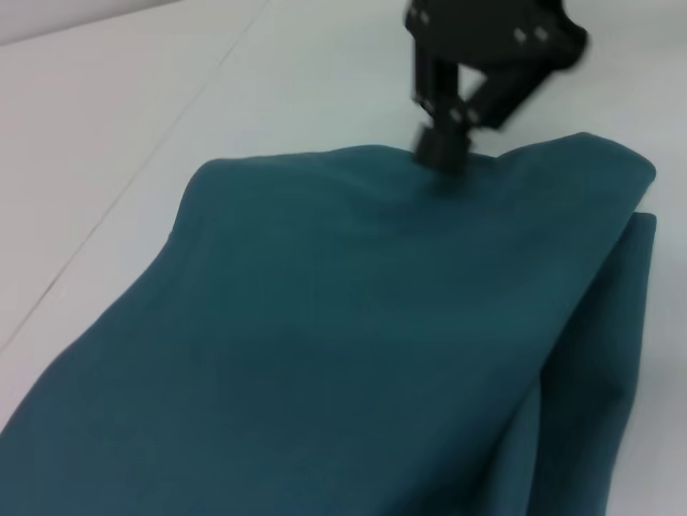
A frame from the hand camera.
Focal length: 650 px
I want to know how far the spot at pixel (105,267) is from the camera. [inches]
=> 17.9 in from the camera.
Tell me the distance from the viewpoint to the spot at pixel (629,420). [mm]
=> It's 243 mm away.
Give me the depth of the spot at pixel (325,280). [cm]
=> Maybe 29.9 cm.
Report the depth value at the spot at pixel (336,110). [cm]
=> About 48.7 cm.
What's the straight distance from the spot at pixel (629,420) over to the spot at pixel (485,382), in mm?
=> Somewhere around 56 mm.
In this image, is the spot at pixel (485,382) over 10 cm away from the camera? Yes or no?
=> yes
